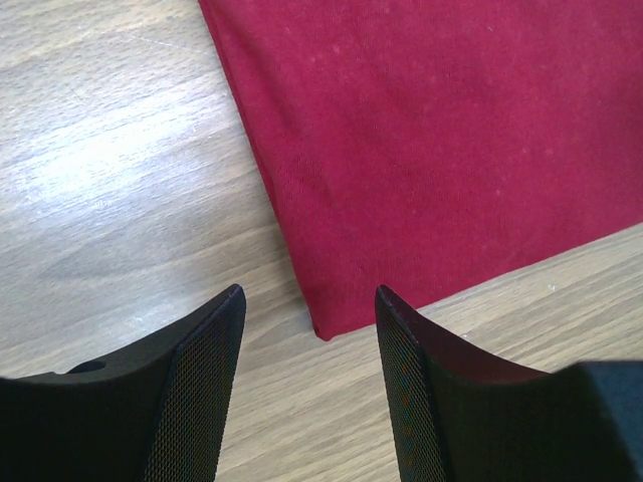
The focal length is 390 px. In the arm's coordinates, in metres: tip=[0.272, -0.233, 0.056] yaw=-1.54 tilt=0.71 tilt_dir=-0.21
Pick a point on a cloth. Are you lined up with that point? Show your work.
Cloth: at (445, 145)
Going straight down, the gripper lands at: (295, 273)
Gap right in the picture: about 0.071 m
Gap up in the picture: about 0.058 m
Picture right, in the arm's axes = (cos(yaw), sin(yaw)) = (cos(-1.54), sin(-1.54)) = (0.031, -1.000)
Picture up, in the arm's axes = (-sin(yaw), cos(yaw)) = (1.000, 0.031)
Move = gap right * picture right + gap up * picture up = 0.071 * (0.031, -1.000) + 0.058 * (1.000, 0.031) = (0.060, -0.069) m
New position = tip + move = (0.272, -0.233) + (0.060, -0.069) = (0.332, -0.302) m
Length of the move = sqrt(0.060^2 + (-0.069)^2) = 0.091 m
Lined up (within 0.02 m)? 0.091 >= 0.02, so no
